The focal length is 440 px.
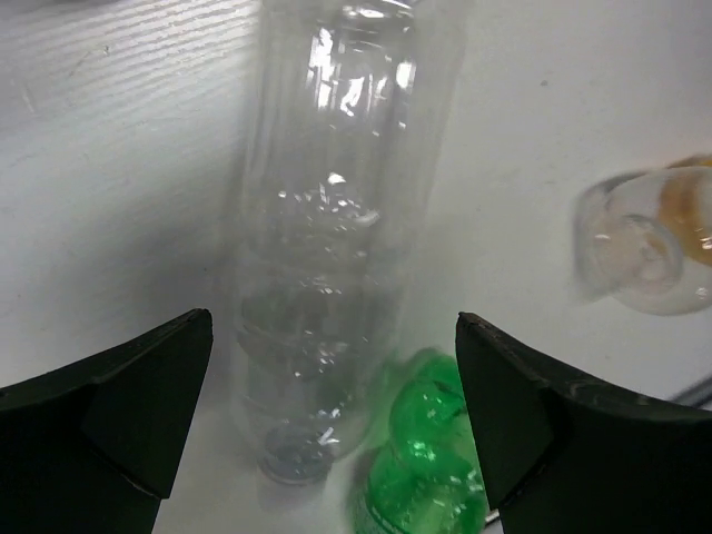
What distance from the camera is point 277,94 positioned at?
0.541 ft

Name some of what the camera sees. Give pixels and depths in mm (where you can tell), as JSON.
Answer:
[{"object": "green bottle", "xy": [428, 456], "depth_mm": 183}, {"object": "long clear bottle", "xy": [328, 223]}]

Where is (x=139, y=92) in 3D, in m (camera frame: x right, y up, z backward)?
(-0.073, 0.062, -0.151)

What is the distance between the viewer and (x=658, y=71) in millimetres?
213

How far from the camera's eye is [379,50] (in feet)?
0.561

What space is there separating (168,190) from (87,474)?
0.360ft

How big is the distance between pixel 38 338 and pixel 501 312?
0.703 feet

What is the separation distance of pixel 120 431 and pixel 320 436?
0.148 meters

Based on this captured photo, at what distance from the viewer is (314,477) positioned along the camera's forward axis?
9.24 inches

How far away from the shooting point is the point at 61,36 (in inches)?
5.50

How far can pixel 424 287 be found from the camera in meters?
0.215

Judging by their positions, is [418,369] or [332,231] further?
[418,369]

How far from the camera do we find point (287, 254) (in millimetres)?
188

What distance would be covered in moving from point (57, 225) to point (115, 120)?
0.143ft

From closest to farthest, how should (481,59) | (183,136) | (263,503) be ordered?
(183,136) → (481,59) → (263,503)

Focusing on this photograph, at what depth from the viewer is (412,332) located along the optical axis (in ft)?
0.727

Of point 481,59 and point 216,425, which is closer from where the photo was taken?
point 481,59

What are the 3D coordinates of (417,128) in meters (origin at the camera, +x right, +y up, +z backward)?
(0.030, 0.061, -0.186)
